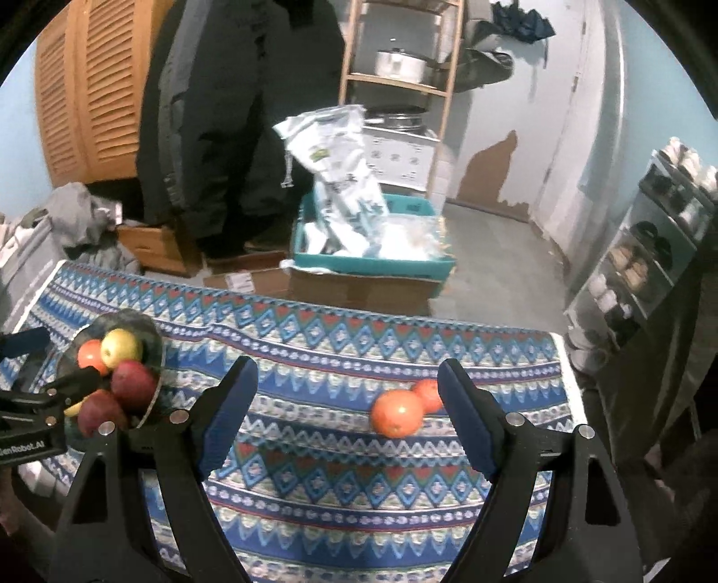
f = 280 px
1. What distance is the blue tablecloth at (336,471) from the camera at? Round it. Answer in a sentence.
The blue tablecloth at (336,471) has a depth from the camera of 27 cm.
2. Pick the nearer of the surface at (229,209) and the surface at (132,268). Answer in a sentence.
Comparing the surface at (229,209) with the surface at (132,268), the nearer to the camera is the surface at (229,209).
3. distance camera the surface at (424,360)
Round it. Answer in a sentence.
Relative to the camera, the surface at (424,360) sits at a depth of 38 cm.
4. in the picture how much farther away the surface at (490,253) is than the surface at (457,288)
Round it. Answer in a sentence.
The depth gap between the surface at (457,288) and the farther surface at (490,253) is 21 cm.
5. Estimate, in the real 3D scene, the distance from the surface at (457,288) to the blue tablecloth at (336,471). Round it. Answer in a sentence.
The straight-line distance between the surface at (457,288) and the blue tablecloth at (336,471) is 93 cm.
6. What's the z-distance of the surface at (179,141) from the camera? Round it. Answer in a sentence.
From the viewpoint of this photo, the surface at (179,141) is 47 cm away.
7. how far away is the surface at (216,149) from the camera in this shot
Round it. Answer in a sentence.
The camera is separated from the surface at (216,149) by 49 cm.
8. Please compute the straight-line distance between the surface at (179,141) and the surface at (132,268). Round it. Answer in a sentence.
The estimated distance from the surface at (132,268) to the surface at (179,141) is 61 cm.
